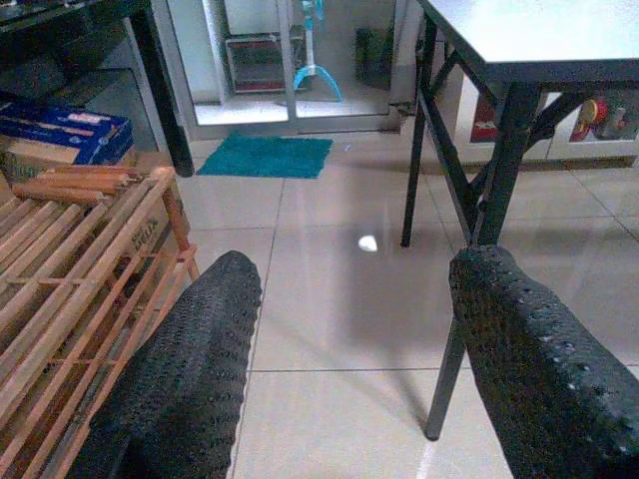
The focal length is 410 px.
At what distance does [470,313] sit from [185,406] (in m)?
0.059

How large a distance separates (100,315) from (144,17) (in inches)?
39.00

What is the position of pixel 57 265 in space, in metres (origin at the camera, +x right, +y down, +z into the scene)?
(-0.364, 0.038, 0.555)

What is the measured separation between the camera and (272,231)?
130.0cm

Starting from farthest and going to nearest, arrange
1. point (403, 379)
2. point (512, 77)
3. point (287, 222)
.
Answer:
point (287, 222)
point (403, 379)
point (512, 77)

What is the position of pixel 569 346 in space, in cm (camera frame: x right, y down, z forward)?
(3.8, 1.7, 6.1)

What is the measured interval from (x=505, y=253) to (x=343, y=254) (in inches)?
43.92

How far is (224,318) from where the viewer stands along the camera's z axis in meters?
0.074

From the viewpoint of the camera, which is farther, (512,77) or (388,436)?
(388,436)

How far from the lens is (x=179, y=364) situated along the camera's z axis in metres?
0.063

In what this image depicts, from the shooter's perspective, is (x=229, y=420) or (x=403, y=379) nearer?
(x=229, y=420)

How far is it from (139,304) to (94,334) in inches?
5.73

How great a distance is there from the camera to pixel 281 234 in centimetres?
128.6

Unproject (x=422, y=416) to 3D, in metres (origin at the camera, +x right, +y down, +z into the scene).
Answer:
(0.204, 0.364, 0.826)

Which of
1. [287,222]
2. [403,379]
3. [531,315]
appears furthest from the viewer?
[287,222]

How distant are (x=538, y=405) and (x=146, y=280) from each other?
79.4 centimetres

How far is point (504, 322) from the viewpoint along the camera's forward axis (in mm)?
74

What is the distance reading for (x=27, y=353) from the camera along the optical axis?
44.0 cm

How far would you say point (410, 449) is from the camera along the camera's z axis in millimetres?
777

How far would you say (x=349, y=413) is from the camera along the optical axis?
2.739ft

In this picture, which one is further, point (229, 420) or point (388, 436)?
point (388, 436)

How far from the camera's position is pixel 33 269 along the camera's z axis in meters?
0.572

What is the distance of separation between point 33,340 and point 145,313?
0.252m
